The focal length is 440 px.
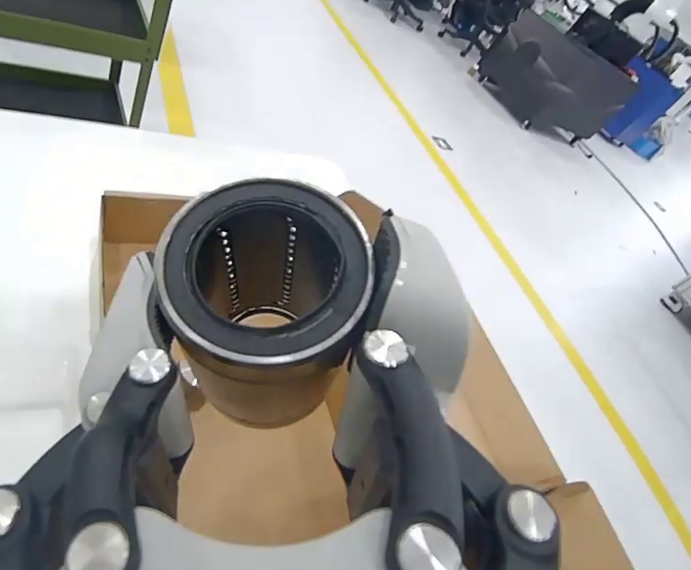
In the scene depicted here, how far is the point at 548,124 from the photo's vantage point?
309.4 cm

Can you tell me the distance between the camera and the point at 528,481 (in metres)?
0.501

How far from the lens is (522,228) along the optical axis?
86.14 inches

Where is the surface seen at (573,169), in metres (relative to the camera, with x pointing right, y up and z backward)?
(1.512, 0.771, -3.043)

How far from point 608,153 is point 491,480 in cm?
431.7

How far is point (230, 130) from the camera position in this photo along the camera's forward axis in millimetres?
1596

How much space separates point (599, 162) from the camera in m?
3.433

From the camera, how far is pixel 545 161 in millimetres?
2907

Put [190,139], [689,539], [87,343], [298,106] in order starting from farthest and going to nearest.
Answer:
[298,106]
[689,539]
[190,139]
[87,343]

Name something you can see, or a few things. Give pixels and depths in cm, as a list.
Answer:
- green shelf cart (15, 4): 82.5 cm

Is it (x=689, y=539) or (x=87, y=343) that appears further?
(x=689, y=539)

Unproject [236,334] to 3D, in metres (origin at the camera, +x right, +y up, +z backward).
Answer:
(-0.025, -0.011, -0.098)

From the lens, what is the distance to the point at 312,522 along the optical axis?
0.366m

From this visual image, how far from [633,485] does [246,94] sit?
6.551 ft

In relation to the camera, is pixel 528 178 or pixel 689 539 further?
pixel 528 178

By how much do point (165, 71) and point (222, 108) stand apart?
28.1 cm

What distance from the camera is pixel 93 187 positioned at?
45.1cm

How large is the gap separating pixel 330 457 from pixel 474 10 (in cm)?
409.1
